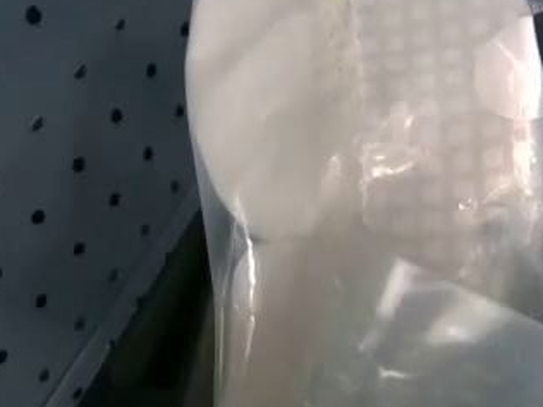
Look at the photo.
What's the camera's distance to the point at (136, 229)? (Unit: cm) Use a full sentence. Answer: The point at (136, 229) appears at a camera distance of 26.1 cm.
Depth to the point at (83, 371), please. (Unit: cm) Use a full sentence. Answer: Seen from the camera, the point at (83, 371) lies at a depth of 25.3 cm.
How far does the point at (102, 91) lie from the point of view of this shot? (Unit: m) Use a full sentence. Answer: The depth of the point at (102, 91) is 0.233 m.
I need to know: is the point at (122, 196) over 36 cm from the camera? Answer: no
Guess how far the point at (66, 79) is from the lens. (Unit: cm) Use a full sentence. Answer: The distance between the lens and the point at (66, 79) is 22.0 cm.
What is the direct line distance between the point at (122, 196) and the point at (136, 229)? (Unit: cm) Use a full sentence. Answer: The distance of the point at (122, 196) from the point at (136, 229) is about 1.8 cm.
